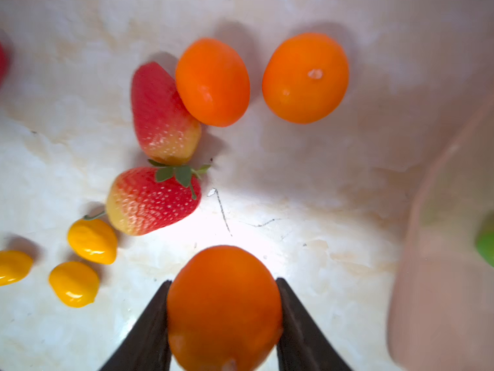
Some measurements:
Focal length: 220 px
the tangerine at (307, 71) span across: 0.04 meters
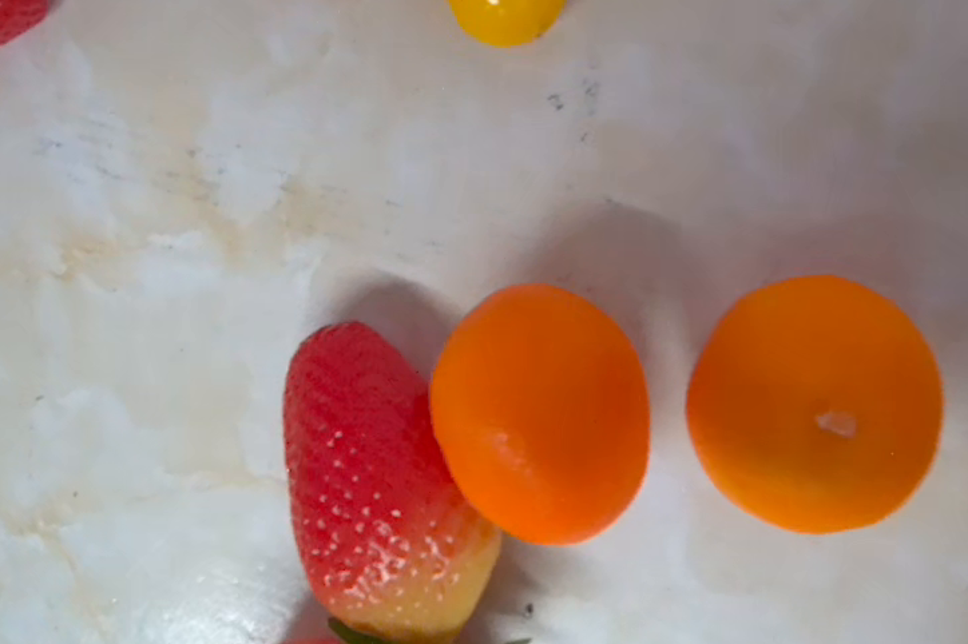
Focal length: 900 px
the round orange tangerine at (816, 392) span across: 0.04 meters
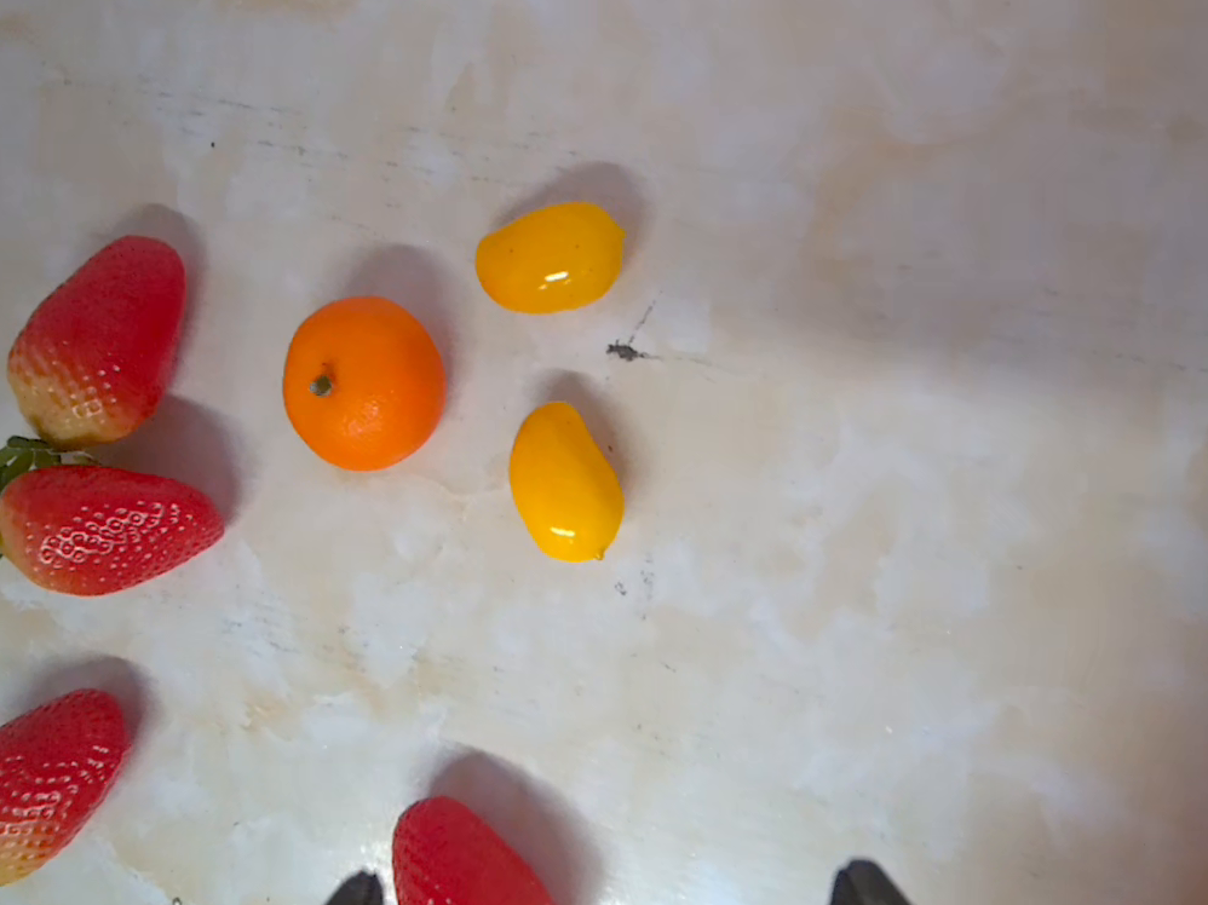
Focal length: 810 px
the small round orange tangerine at (363, 384) span across: 0.04 meters
